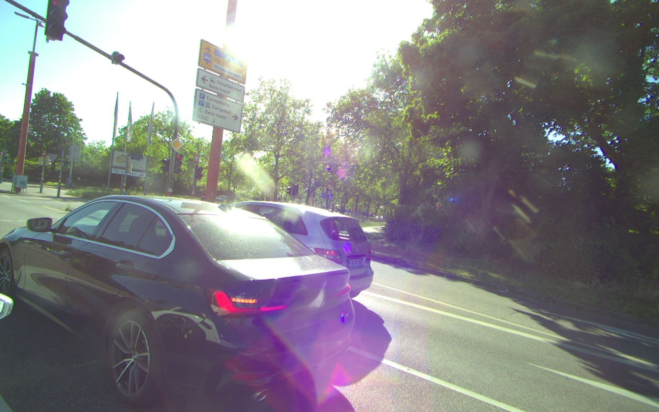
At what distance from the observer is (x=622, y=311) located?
826 cm

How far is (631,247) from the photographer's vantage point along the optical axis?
38.2ft

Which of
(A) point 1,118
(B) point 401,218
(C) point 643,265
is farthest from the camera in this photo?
(A) point 1,118

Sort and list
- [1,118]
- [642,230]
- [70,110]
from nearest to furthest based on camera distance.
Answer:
1. [642,230]
2. [70,110]
3. [1,118]

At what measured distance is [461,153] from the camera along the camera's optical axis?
1222 cm

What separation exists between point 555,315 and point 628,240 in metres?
6.94

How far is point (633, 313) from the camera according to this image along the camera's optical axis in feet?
26.9

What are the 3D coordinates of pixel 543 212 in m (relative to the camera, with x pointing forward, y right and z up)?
(14.14, 8.86, 0.14)

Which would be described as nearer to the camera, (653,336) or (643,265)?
(653,336)

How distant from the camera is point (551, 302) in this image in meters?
9.05

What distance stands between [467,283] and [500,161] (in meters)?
4.30

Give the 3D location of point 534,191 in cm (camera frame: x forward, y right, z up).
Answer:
(1595, 961, 107)

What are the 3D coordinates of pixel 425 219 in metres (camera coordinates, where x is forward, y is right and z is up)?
(15.89, 4.41, -0.21)

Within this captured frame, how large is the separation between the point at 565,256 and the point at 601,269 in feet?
3.22

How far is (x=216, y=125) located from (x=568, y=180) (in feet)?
50.1

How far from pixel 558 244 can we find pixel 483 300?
5663mm

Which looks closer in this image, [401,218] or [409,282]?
[409,282]

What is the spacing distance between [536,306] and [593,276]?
3885 millimetres

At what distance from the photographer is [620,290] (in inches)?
401

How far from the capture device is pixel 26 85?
2520cm

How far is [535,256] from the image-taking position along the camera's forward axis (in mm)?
11879

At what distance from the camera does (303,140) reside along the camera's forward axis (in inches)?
1317

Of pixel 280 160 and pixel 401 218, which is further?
pixel 280 160
